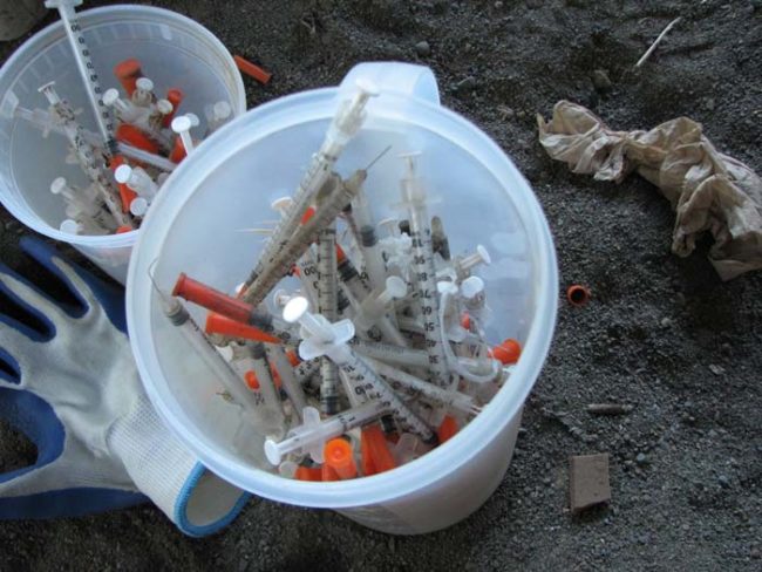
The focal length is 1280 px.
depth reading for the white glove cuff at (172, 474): 0.548 m.
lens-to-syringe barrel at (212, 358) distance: 0.485 m.
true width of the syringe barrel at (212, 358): 0.007 m.
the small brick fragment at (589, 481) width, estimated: 0.017 m.
